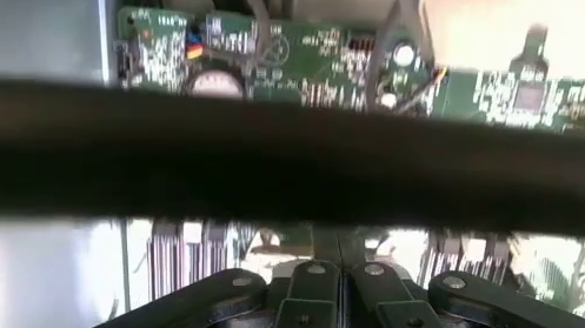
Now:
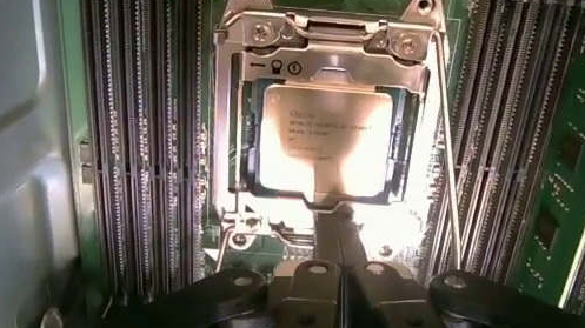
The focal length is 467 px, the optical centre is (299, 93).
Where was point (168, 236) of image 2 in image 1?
out of view
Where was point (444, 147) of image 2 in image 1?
out of view
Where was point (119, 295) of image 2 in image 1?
out of view
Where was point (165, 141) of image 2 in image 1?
out of view
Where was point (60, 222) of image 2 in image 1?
out of view
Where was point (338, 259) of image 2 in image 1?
on the gripper
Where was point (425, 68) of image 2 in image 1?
hidden
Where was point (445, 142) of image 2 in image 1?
out of view
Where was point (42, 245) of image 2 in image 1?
out of view
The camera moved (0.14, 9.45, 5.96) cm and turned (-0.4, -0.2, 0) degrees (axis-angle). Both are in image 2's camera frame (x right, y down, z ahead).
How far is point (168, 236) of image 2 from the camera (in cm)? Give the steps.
Match in image 1: out of view, so can't triangulate
Depth by eye ~ 17.6 cm
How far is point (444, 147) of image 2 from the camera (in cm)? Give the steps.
Match in image 1: out of view, so can't triangulate
Depth by eye ~ 16.1 cm
